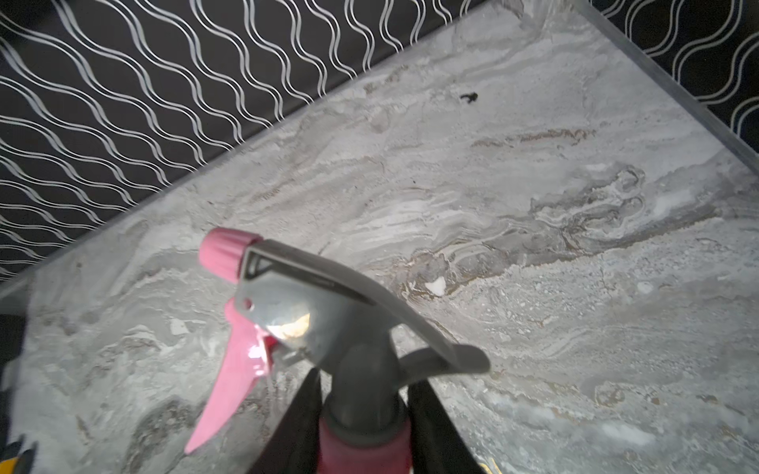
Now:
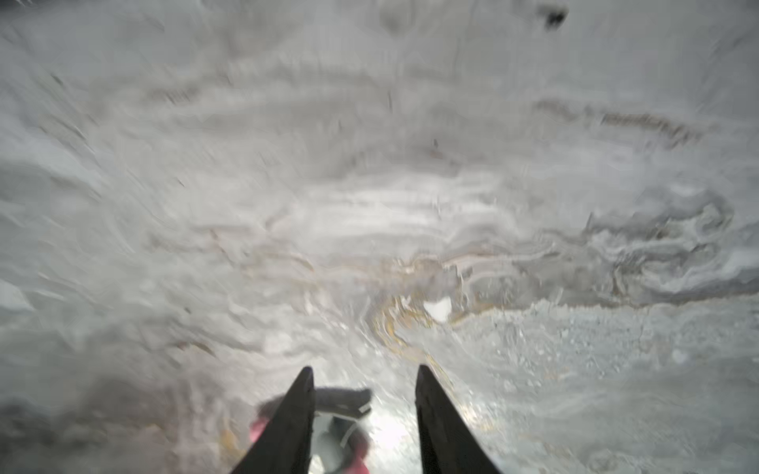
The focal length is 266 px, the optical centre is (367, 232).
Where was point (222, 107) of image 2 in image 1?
[291, 195]
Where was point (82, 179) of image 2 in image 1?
hidden
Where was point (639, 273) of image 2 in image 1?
[584, 230]
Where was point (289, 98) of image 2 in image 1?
[326, 181]
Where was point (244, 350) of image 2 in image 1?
hidden
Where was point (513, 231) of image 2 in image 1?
[478, 222]
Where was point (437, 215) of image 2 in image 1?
[424, 224]
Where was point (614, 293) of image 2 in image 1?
[568, 248]
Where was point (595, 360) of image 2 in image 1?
[570, 303]
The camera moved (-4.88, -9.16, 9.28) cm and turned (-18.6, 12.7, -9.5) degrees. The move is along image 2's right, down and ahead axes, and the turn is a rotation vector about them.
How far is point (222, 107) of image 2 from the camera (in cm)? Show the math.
Same point in image 1: (291, 195)
Lens distortion: small, but non-square pixels can throw off triangulation
Depth ~ 21.9 cm
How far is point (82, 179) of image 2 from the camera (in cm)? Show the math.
Same point in image 1: hidden, so can't triangulate
Depth ~ 22.3 cm
